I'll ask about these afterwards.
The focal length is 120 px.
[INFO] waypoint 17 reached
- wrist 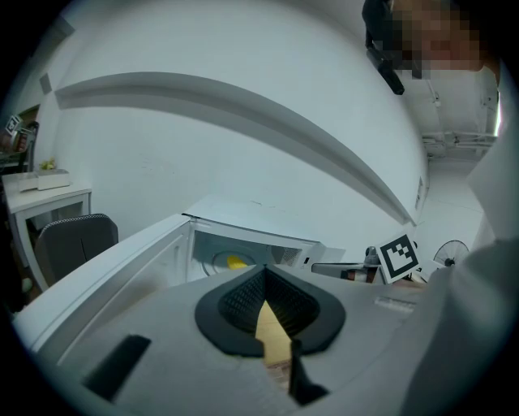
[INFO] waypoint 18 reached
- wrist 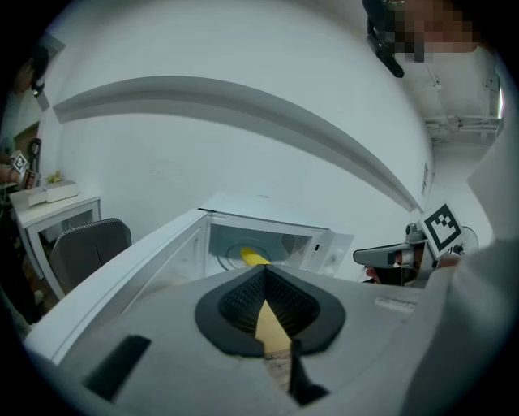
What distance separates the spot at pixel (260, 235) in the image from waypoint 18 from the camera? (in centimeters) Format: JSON {"estimate_cm": 59.8}
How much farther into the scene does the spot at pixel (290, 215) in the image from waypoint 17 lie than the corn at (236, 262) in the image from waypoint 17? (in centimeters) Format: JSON {"estimate_cm": 40.8}
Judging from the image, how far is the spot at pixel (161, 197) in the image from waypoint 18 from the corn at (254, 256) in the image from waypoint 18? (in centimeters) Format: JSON {"estimate_cm": 66.0}
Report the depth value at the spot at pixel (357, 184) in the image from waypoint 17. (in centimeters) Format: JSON {"estimate_cm": 88.8}
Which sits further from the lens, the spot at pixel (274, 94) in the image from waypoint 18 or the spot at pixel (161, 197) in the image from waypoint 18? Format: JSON {"estimate": "spot at pixel (161, 197) in the image from waypoint 18"}
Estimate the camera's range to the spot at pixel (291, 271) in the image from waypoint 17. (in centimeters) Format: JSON {"estimate_cm": 9.4}
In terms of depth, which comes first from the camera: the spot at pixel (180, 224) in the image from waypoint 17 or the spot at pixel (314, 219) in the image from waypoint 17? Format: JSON {"estimate": "spot at pixel (180, 224) in the image from waypoint 17"}
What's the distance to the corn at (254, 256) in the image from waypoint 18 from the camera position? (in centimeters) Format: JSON {"estimate_cm": 39.6}
